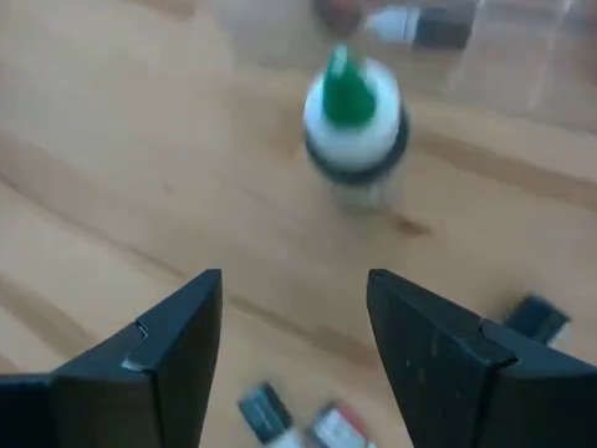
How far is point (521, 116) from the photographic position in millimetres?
198

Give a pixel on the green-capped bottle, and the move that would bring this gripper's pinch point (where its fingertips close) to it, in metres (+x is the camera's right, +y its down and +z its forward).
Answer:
[353, 125], offset (0.014, -0.047, 0.007)

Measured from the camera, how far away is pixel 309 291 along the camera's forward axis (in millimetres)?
208

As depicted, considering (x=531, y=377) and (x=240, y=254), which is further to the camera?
(x=240, y=254)

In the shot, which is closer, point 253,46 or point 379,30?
point 379,30

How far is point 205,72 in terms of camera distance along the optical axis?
0.236m

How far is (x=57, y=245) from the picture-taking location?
0.795ft

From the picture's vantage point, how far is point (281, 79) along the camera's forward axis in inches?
8.86

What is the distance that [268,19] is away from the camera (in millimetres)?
231

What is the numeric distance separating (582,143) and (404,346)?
16.0 centimetres

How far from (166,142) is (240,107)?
0.163 ft

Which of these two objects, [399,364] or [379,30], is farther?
[379,30]

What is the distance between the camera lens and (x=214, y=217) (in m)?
0.223

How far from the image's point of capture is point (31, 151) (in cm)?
25.6

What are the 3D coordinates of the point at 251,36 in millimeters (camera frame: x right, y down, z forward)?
(-27, -108, 232)

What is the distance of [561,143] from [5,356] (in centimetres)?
33.2

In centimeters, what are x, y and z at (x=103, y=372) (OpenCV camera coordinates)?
(-2.8, 2.1, 5.5)

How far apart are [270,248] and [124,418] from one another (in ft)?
0.553
